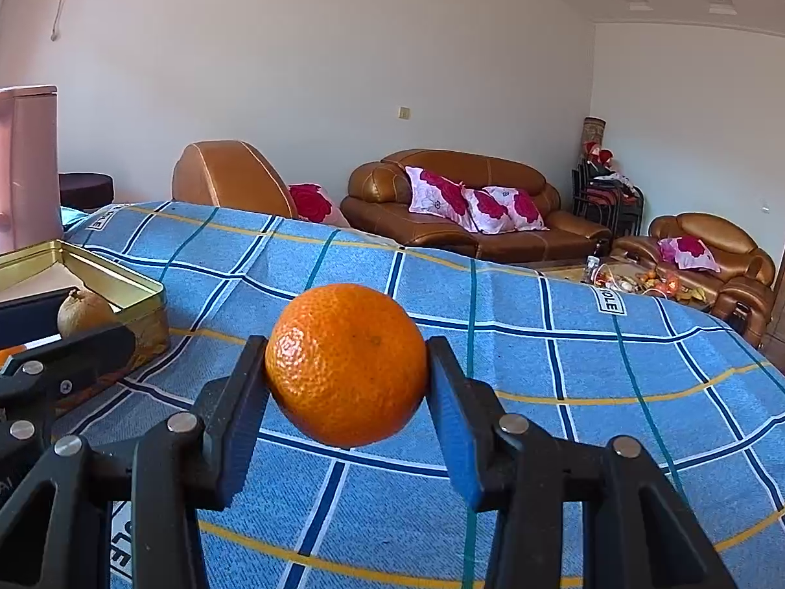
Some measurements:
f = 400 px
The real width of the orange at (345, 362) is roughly 4.3 cm.
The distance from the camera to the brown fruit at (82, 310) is 12.6 cm.
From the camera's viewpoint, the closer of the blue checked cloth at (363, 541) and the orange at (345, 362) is the orange.
